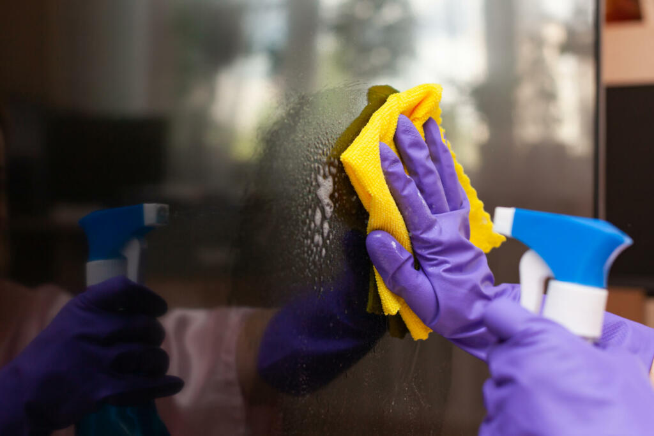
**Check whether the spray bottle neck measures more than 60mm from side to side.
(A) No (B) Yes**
A

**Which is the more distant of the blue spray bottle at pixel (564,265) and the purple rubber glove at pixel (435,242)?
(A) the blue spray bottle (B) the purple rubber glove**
B

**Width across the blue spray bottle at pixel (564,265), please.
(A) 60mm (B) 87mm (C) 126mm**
B

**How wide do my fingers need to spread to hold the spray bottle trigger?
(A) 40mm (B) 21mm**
B

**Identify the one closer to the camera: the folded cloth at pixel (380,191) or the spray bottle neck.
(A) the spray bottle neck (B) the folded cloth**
A

